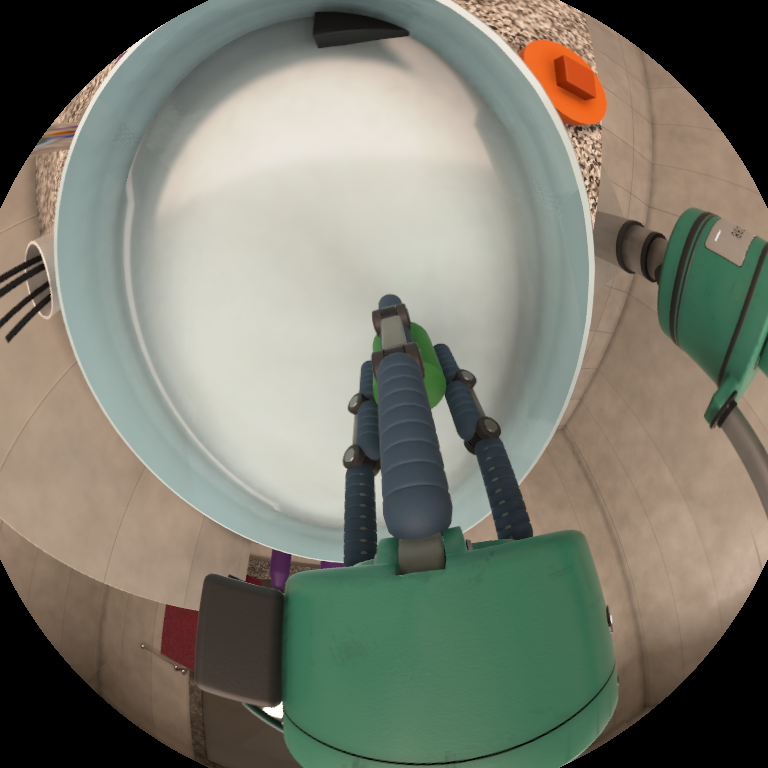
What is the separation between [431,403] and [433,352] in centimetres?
3.2

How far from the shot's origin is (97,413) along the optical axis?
272mm

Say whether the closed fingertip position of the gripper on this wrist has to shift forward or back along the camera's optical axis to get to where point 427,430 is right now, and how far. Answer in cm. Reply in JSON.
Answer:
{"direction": "back", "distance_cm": 11.2}

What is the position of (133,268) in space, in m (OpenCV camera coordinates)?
(-0.281, -0.130, 0.164)

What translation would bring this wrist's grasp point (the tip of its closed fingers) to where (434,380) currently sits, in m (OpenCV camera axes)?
(0.017, 0.020, -0.028)

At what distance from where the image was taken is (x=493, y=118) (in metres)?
0.104

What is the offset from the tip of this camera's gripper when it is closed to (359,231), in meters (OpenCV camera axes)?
(-0.033, -0.103, 0.009)

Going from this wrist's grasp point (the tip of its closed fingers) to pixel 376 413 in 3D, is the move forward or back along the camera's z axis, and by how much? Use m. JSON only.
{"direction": "back", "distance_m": 0.022}

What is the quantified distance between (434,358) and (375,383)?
3.8 centimetres

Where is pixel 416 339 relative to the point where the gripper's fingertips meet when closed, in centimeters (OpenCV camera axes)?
(0.8, -0.6, -1.8)

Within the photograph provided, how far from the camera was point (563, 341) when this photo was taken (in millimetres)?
168

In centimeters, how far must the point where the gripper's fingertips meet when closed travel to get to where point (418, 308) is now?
7.7

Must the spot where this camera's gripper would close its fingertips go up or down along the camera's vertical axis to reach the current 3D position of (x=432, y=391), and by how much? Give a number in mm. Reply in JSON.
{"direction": "down", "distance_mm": 26}

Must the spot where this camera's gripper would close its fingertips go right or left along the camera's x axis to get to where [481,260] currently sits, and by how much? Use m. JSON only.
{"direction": "right", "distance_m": 0.075}

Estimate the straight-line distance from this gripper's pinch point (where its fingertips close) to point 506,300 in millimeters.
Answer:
135

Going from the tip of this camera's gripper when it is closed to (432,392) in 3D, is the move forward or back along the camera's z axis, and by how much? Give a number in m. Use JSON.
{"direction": "back", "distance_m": 0.022}

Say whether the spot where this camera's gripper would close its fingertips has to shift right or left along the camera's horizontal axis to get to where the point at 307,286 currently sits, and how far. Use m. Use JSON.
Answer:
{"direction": "left", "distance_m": 0.082}

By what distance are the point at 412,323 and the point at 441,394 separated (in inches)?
2.17

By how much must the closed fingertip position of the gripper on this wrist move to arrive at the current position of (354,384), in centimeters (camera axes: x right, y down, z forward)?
(-4.6, 2.2, 11.3)

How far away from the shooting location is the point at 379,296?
0.222 metres
